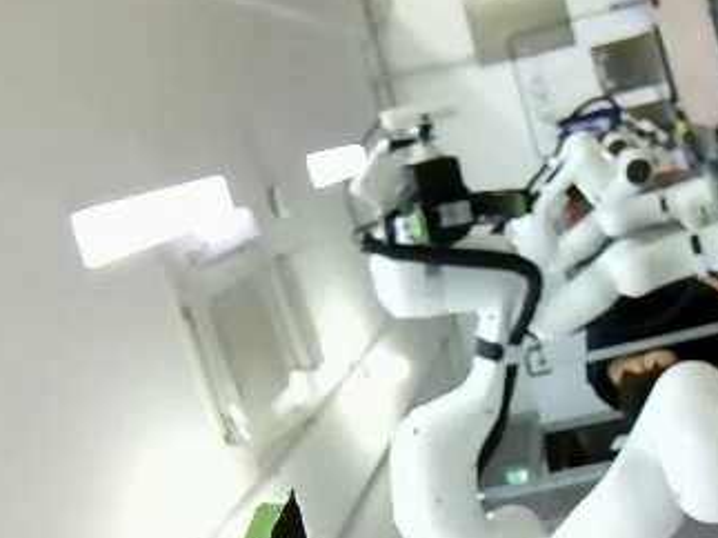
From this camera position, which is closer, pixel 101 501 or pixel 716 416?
pixel 716 416

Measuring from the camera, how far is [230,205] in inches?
141.60

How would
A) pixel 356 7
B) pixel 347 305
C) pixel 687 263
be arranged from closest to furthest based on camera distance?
pixel 687 263, pixel 347 305, pixel 356 7

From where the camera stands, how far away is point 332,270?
179.49 inches

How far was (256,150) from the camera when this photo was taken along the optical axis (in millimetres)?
4017

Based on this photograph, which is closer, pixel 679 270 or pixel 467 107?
pixel 679 270

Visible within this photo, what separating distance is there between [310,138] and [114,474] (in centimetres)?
279.4

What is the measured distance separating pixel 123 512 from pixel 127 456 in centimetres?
18.6

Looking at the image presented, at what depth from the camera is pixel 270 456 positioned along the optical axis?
3.34 m

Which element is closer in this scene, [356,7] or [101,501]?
[101,501]

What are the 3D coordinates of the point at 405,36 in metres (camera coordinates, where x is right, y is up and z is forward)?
(0.357, 1.945, 6.617)

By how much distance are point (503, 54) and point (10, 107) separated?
4785 mm

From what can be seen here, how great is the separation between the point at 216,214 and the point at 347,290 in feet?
4.52

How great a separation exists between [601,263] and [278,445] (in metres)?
1.89

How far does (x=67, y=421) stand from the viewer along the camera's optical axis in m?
2.27

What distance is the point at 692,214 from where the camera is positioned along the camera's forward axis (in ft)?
7.46

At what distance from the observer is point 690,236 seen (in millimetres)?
1911

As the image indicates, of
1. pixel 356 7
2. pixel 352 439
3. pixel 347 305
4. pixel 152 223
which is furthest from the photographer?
pixel 356 7

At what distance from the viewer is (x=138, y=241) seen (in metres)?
2.87

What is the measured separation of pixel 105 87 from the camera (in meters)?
2.87

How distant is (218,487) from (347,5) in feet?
14.68

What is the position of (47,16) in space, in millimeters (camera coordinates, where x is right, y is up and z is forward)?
(-1093, 861, 2585)

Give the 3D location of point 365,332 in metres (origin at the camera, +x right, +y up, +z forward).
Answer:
(0.035, -0.374, 4.808)
